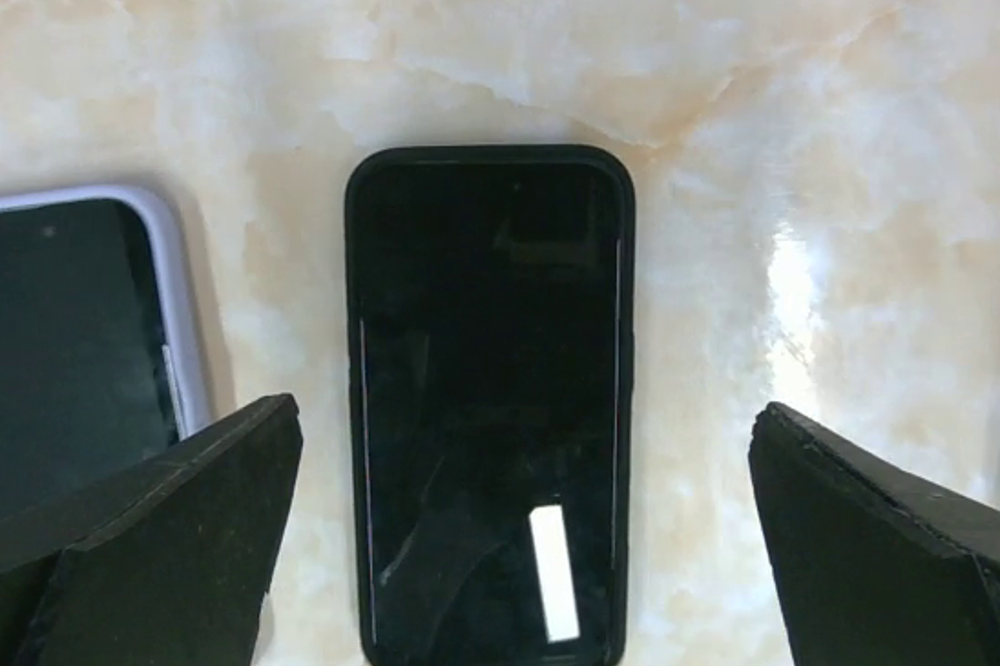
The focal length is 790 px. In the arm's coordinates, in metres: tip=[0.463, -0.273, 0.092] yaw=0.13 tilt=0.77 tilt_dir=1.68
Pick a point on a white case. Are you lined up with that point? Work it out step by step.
White case: at (176, 278)
Going straight down, the gripper lands at: (512, 366)
Error right in the image ≈ -0.090 m
Error up in the image ≈ 0.024 m
Image right, in the arm's axes = (cos(yaw), sin(yaw)) = (cos(0.13), sin(0.13)) = (0.992, 0.130)
Image up, in the arm's axes = (-sin(yaw), cos(yaw)) = (-0.130, 0.992)
Move = error right × image right + error up × image up = -0.090 × (0.992, 0.130) + 0.024 × (-0.130, 0.992) = (-0.092, 0.012) m
Goal = tip + move = (0.463, -0.273) + (-0.092, 0.012) = (0.371, -0.261) m
Distance to move = √((-0.092)² + 0.012²) = 0.093 m
Lined up (within 0.02 m)? 0.093 ≥ 0.02, so no
